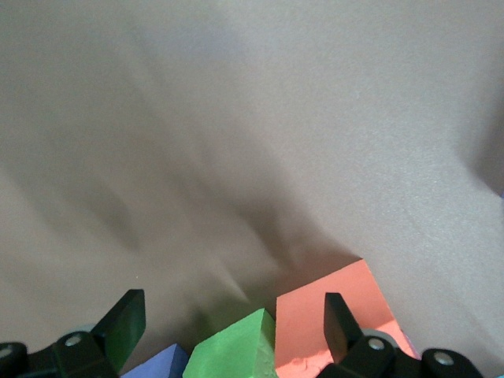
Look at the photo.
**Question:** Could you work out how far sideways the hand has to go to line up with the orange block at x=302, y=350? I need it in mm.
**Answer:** Right by 33 mm

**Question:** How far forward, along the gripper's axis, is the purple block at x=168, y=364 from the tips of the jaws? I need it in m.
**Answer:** 0.029 m

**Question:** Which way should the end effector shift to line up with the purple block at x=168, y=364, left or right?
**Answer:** Left

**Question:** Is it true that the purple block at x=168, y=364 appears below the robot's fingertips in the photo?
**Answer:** Yes

